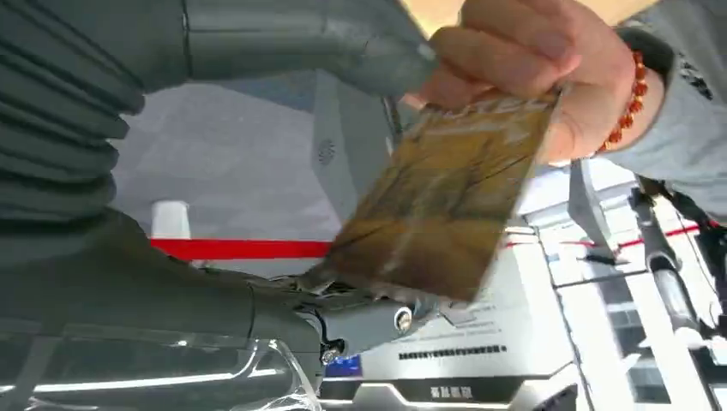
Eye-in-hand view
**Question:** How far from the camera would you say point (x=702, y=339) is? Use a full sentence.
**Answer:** Point (x=702, y=339) is at a depth of 1.46 m.

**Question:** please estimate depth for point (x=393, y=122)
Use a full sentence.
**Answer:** The camera is separated from point (x=393, y=122) by 1.73 m.

